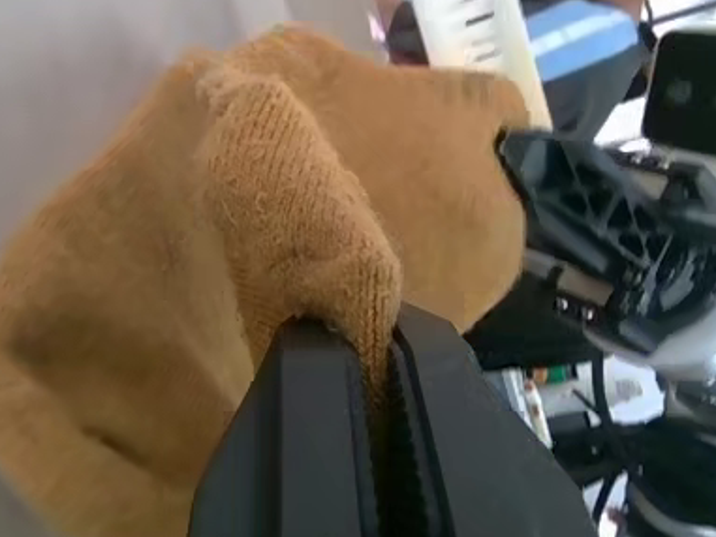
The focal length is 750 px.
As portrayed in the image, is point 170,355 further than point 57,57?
No

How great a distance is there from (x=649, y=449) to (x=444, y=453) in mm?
311

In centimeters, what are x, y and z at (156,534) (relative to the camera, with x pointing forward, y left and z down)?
(10.0, 2.8, 3.7)

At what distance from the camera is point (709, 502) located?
33.8 centimetres

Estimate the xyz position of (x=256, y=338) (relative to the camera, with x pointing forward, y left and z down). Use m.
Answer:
(0.094, 0.013, 0.009)

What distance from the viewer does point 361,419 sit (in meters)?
0.069

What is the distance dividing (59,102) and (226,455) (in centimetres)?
11.2

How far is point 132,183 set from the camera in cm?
11.2

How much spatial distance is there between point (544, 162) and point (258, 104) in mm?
124

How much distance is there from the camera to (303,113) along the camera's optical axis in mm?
95

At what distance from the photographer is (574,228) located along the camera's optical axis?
0.215 m

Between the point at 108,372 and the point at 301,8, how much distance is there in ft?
1.011

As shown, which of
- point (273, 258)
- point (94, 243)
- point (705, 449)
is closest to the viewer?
point (273, 258)

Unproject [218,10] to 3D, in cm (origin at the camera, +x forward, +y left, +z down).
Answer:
(25.7, 4.9, -9.2)

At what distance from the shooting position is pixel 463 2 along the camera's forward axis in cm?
36.1

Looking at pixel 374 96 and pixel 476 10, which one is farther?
pixel 476 10

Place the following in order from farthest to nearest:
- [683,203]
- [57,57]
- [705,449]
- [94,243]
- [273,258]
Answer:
[705,449]
[683,203]
[57,57]
[94,243]
[273,258]

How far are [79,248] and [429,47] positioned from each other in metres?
0.302

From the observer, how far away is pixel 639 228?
0.222 meters

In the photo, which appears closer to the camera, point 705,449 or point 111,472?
point 111,472

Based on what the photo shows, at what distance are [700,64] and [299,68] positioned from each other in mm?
147

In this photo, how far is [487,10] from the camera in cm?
35.7

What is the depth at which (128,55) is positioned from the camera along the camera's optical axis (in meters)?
0.185
